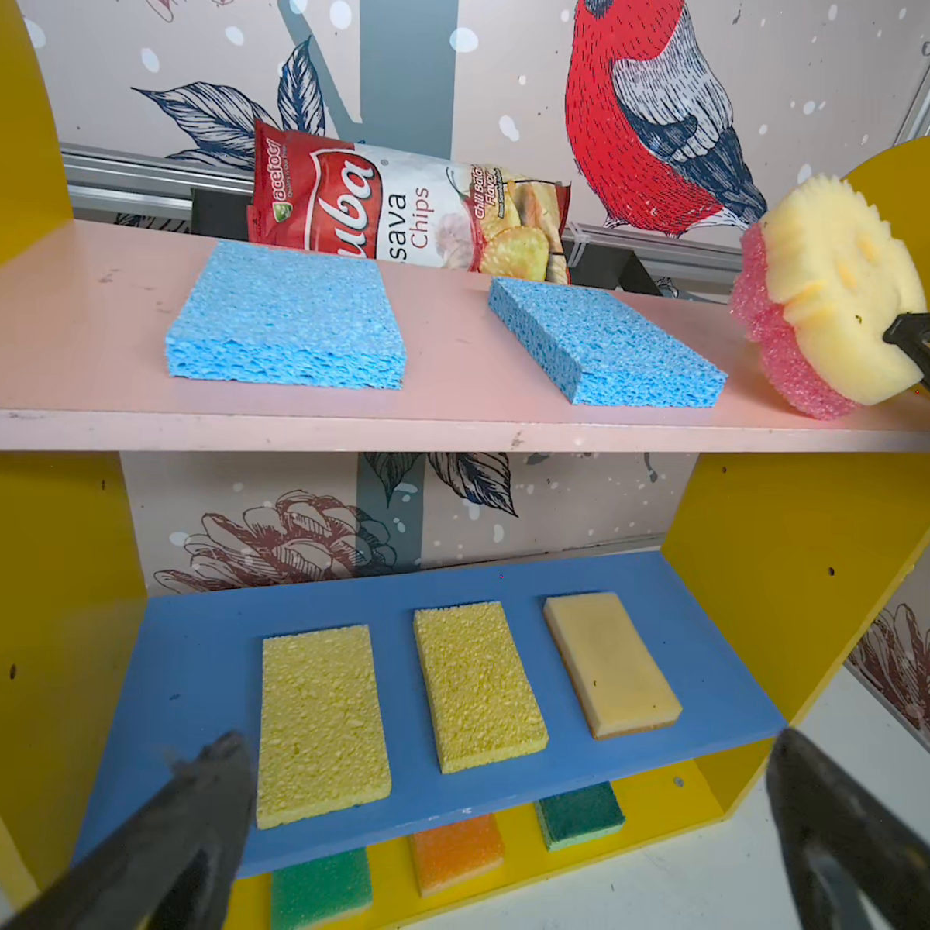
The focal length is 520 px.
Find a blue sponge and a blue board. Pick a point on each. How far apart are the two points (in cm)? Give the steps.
Blue sponge: pixel (285, 318), depth: about 19.3 cm
Blue board: pixel (192, 689), depth: about 36.2 cm
Offset across the image: about 24.2 cm
Depth offset = 36.2 - 19.3 = 16.9 cm
Straight-line distance = sqrt(offset across the image^2 + depth offset^2) = sqrt(24.2^2 + 16.9^2) = 29.5 cm
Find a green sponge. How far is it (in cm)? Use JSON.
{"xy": [321, 889], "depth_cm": 37.7}
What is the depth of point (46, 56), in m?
0.368
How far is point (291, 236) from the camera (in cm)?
37.7
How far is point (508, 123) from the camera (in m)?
0.505
